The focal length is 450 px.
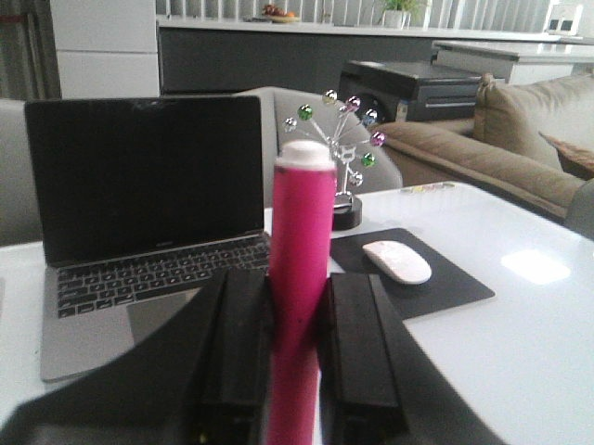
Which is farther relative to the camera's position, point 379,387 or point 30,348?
point 30,348

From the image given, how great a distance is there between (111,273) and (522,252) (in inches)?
23.76

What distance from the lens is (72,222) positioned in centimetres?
58.3

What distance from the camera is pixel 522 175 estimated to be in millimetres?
1327

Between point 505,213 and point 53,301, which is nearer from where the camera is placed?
point 53,301

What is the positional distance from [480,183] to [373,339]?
4.786 ft

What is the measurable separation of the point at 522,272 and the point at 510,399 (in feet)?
0.880

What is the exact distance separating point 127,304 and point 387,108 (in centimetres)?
173.6

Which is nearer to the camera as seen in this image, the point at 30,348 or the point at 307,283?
the point at 307,283

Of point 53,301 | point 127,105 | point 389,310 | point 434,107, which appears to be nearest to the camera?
point 389,310

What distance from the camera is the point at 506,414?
0.421 m

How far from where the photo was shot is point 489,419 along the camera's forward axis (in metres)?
0.414

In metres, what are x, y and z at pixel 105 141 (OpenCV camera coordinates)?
(-0.242, -0.076, 0.576)

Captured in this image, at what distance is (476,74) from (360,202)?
59.90 inches

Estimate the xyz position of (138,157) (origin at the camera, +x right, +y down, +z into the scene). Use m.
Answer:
(-0.209, -0.059, 0.599)

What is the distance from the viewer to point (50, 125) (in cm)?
54.5

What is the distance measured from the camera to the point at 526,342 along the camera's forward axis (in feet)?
1.698

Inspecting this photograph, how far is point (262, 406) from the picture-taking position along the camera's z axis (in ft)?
0.246

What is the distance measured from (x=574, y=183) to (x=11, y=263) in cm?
127.3

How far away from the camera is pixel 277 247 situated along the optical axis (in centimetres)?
10.6

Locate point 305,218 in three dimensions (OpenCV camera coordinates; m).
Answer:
(0.002, 0.004, 0.102)

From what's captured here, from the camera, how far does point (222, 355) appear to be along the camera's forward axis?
0.276 ft

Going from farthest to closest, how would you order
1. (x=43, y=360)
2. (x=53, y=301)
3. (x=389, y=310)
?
1. (x=53, y=301)
2. (x=43, y=360)
3. (x=389, y=310)
